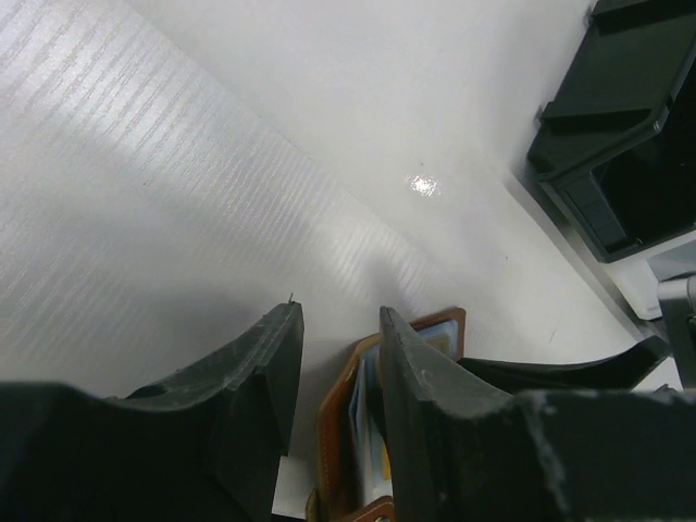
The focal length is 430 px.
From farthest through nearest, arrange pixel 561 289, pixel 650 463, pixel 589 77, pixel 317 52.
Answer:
pixel 561 289 → pixel 589 77 → pixel 317 52 → pixel 650 463

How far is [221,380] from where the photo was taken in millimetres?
81

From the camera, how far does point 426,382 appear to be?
0.080 meters

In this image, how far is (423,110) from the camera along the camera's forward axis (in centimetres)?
23.8

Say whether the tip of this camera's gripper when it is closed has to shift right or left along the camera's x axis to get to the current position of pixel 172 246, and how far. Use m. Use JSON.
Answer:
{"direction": "left", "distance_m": 0.071}

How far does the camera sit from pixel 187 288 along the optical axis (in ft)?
0.604

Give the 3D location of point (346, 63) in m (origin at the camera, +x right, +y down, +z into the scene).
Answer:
(-0.003, -0.098, 0.206)

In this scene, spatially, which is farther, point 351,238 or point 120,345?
point 351,238

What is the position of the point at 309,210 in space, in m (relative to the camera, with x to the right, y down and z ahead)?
(-0.021, -0.027, 0.210)

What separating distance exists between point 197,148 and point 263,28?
0.195ft

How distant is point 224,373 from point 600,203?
0.933ft

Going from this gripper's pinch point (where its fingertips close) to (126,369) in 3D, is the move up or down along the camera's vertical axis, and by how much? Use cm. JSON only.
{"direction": "down", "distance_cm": 2.7}

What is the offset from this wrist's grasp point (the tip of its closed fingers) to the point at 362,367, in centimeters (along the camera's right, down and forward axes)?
(1.0, 4.0, 8.7)

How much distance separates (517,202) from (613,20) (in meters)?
0.146

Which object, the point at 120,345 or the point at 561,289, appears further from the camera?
the point at 561,289

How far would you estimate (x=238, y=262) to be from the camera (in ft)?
0.639

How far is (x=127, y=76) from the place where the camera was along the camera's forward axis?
157mm

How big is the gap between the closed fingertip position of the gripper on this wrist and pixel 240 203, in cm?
7.5

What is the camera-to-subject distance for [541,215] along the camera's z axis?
322mm

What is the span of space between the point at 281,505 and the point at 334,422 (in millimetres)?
61

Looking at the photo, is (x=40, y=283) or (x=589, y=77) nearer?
(x=40, y=283)

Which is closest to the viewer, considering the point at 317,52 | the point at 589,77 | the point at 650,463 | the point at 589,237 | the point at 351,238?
the point at 650,463

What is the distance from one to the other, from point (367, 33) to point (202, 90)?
89 mm

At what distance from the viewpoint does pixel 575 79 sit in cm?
29.5

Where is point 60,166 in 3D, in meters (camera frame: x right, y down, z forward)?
(-0.105, -0.035, 0.151)

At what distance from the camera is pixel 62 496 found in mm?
33
